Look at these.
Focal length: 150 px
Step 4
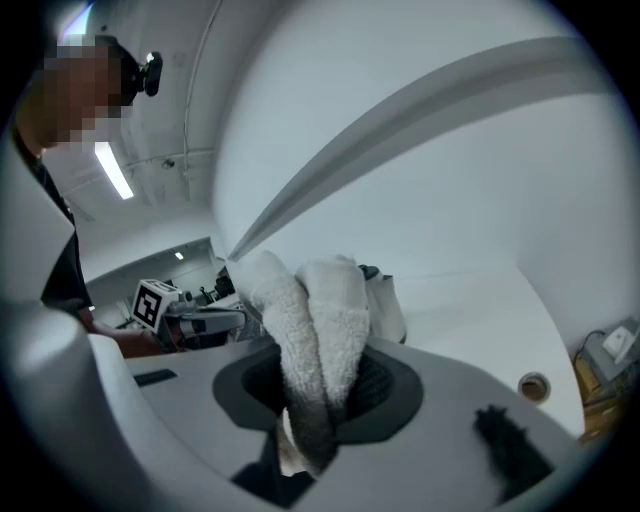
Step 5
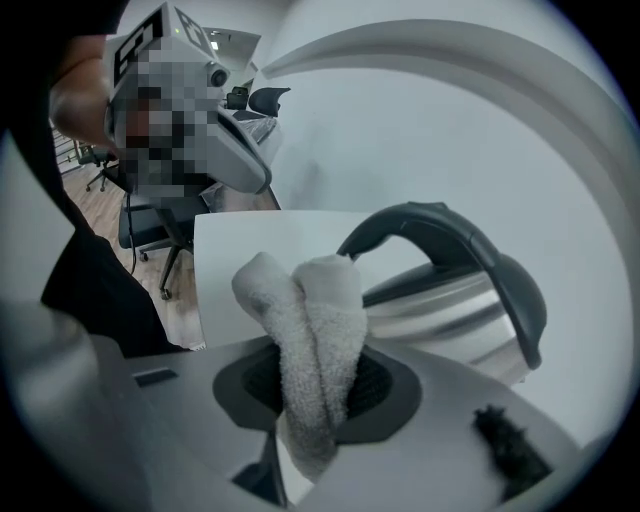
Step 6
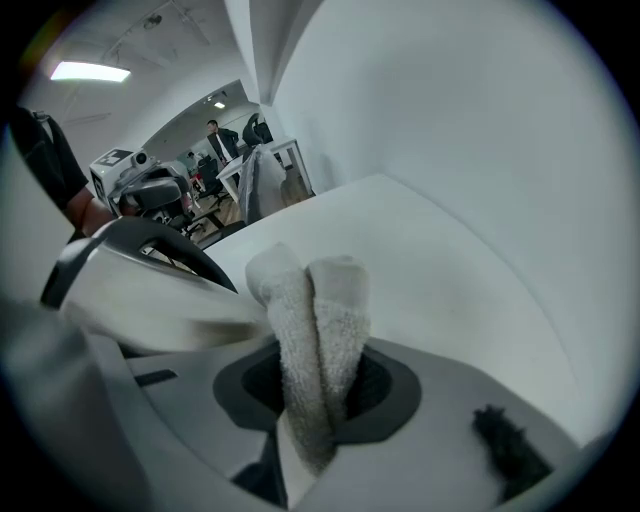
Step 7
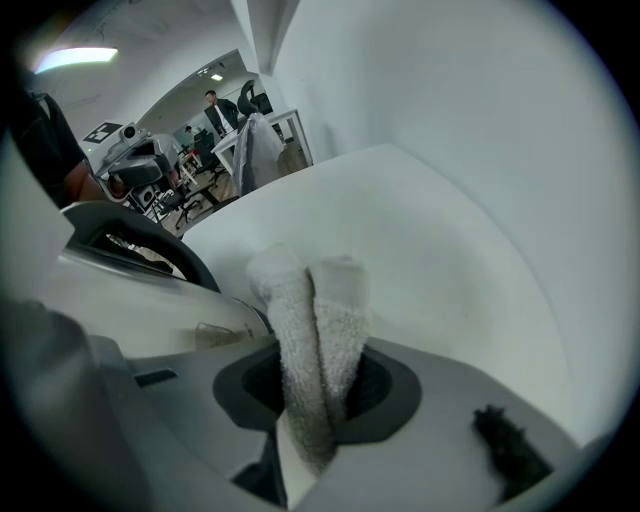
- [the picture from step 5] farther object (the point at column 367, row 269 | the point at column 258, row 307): point at column 367, row 269
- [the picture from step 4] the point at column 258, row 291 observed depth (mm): 88
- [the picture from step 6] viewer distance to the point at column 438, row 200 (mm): 246
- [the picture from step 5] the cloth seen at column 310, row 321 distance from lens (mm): 71
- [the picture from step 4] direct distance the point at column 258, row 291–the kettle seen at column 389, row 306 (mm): 315
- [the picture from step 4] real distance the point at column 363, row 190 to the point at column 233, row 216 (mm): 1764
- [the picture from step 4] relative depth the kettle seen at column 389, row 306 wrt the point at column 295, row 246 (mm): -933
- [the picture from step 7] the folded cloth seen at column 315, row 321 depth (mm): 70
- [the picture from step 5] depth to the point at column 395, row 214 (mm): 105
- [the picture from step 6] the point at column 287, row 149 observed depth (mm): 1627
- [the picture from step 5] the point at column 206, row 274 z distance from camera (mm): 185
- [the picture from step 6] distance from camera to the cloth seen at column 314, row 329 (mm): 69
